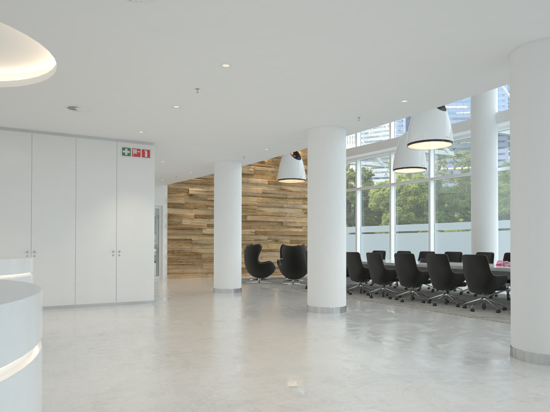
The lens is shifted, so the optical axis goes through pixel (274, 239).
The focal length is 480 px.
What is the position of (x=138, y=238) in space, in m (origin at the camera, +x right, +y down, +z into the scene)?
(-2.59, 0.00, 9.04)

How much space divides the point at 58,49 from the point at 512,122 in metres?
4.64

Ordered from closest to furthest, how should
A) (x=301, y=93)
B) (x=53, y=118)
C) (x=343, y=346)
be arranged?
(x=343, y=346) → (x=301, y=93) → (x=53, y=118)

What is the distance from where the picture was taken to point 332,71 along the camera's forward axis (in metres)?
5.39

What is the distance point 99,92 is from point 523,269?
17.7 ft

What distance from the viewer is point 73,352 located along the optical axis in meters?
4.97

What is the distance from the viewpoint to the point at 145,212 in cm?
912

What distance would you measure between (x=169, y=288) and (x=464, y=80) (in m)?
8.85

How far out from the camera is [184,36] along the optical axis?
14.7ft

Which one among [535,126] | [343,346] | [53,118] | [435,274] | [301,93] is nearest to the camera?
[535,126]

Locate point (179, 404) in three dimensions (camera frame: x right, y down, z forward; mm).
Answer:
(-673, 1172, 3364)

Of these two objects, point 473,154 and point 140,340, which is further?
point 473,154

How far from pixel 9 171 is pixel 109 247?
6.77ft

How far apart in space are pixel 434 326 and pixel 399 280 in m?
2.95

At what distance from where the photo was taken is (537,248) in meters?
4.54

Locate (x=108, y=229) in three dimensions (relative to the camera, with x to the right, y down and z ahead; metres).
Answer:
(-3.07, -0.18, 8.78)

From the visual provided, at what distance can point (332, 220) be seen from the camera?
7.84 meters

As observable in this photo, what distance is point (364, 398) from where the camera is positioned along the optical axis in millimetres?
3512

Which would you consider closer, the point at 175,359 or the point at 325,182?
the point at 175,359

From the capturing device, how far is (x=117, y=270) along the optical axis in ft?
29.0

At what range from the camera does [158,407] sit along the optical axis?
331 centimetres

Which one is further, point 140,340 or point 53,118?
point 53,118

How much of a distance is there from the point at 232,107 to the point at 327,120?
5.25ft
